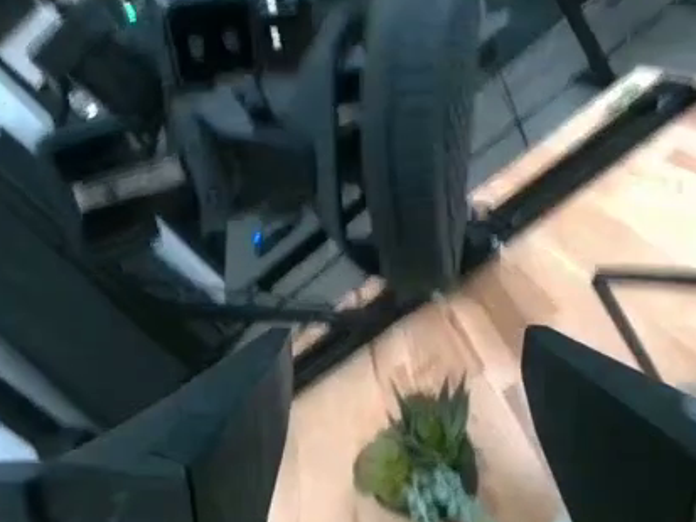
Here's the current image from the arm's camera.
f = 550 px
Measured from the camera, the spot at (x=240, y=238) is 136.5 centimetres away.
